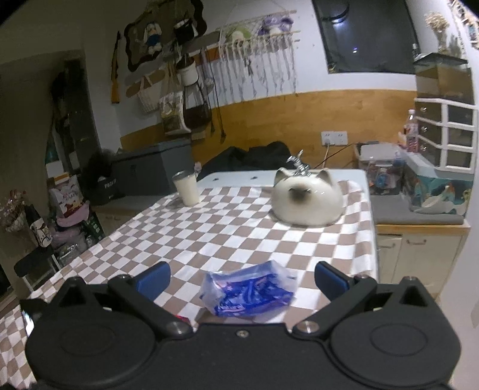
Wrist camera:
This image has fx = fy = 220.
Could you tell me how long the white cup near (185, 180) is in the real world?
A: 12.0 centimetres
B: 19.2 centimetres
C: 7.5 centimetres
A
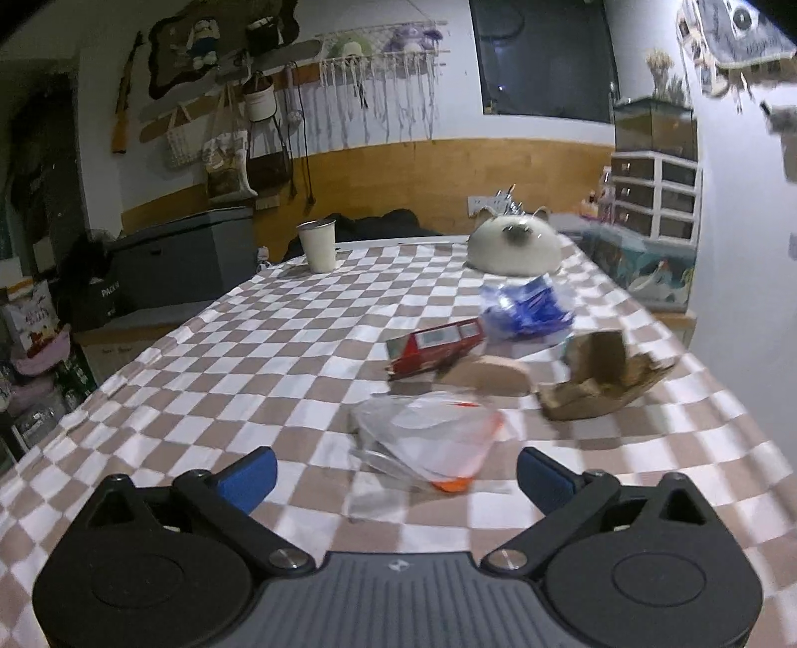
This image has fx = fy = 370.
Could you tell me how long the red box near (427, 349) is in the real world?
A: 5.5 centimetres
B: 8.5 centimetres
B
